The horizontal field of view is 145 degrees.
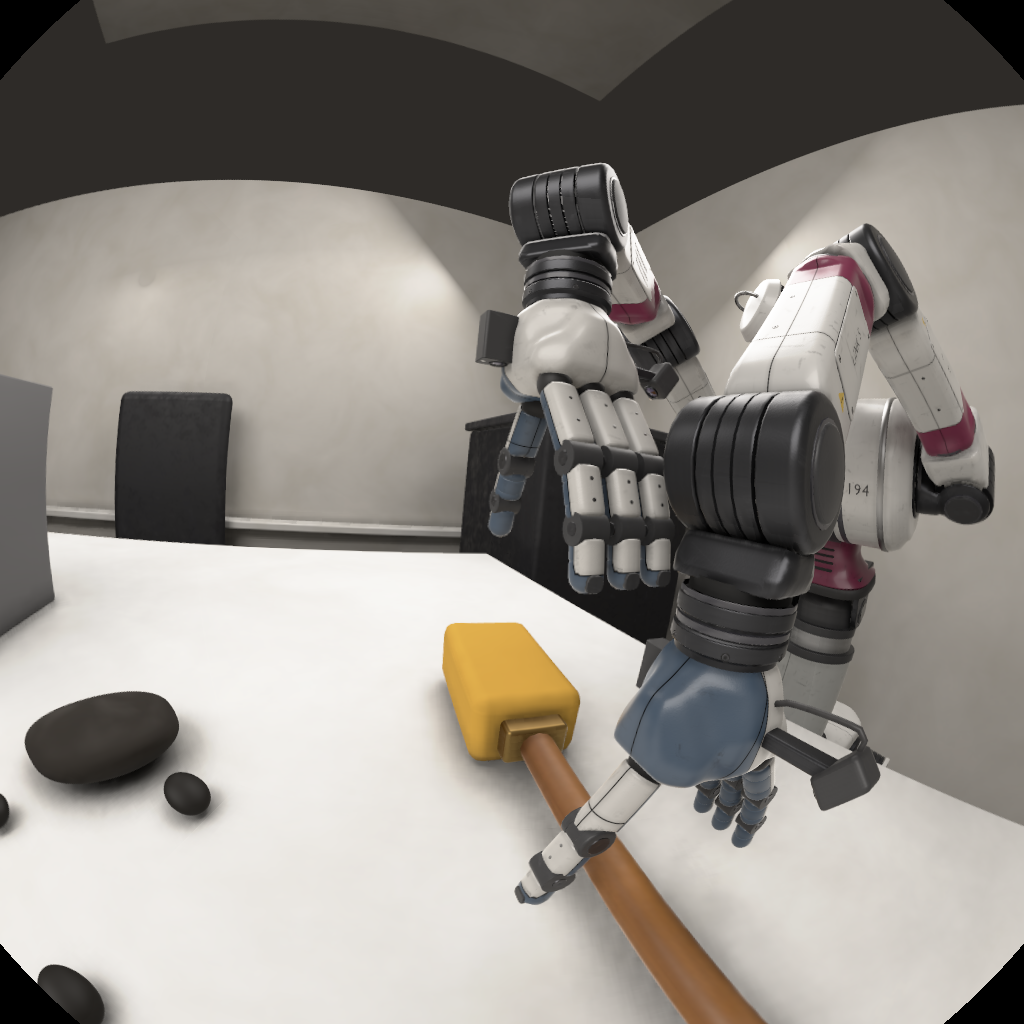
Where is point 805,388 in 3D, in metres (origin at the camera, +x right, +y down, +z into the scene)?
(0.132, -0.056, 0.143)

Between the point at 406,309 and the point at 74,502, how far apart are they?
210.0 cm

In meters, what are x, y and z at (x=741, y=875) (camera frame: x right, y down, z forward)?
(0.177, 0.280, 0.184)

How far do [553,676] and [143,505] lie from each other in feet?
6.372

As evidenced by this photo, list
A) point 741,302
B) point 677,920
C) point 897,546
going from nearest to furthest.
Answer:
point 677,920, point 897,546, point 741,302

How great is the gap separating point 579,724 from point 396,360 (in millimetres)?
1911

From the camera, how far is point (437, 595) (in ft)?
2.807

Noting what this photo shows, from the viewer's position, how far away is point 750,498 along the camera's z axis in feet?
0.450

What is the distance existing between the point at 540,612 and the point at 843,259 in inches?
30.21

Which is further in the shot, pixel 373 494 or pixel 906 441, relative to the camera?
pixel 373 494

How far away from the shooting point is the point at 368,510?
1.942 m

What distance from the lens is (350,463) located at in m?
1.873

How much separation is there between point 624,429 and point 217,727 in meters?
0.460

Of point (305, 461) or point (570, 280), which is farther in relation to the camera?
point (305, 461)

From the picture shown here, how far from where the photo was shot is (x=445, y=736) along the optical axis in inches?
14.85

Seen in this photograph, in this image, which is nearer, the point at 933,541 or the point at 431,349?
the point at 933,541

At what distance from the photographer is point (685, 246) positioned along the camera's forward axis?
161.0 centimetres

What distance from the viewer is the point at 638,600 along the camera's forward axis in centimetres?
151.4

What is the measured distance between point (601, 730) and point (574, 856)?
0.285m

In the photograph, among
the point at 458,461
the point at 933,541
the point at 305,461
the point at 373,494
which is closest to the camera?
the point at 933,541

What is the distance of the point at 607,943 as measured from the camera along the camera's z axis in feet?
0.472

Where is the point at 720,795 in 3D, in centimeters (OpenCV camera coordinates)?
(14.2, 19.3, 20.1)

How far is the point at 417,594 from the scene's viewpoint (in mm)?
845
